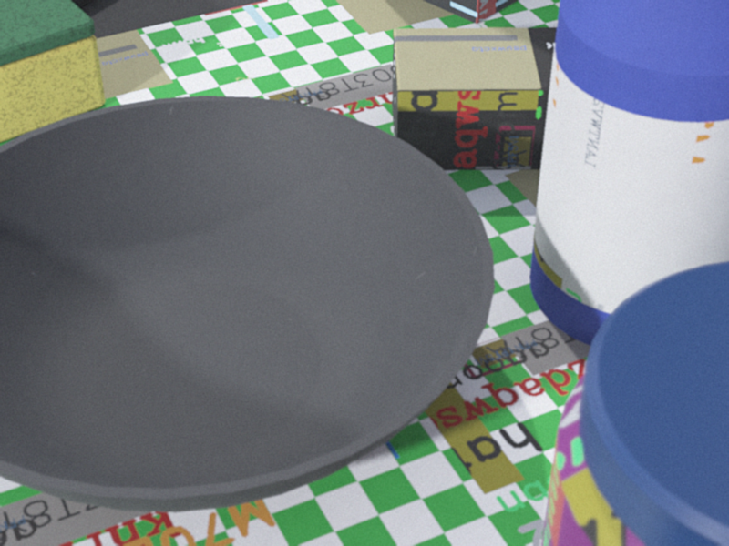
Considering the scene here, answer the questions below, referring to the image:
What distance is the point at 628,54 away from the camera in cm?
32.8

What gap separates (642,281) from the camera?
0.368m

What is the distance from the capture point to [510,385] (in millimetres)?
377

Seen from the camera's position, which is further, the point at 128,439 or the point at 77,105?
the point at 77,105

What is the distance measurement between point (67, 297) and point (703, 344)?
21.9 centimetres

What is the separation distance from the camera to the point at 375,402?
35.5 cm

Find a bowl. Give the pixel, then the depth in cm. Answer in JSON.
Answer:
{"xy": [223, 299], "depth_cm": 39.9}

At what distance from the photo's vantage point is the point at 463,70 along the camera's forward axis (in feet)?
1.460

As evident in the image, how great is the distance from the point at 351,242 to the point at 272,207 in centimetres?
3.0

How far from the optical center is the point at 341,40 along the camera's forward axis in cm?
52.7

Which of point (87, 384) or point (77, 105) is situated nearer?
point (87, 384)

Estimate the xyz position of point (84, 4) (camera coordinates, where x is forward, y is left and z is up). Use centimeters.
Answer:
(54.7, 11.7, 11.3)

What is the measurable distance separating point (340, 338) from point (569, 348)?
6.9 centimetres

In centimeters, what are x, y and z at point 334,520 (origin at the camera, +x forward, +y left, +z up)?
(33.9, 0.8, -6.4)

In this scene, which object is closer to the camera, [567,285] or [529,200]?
[567,285]

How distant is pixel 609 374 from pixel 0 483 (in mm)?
187

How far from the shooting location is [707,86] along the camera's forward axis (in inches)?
12.84

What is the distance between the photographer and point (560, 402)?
37.2 cm
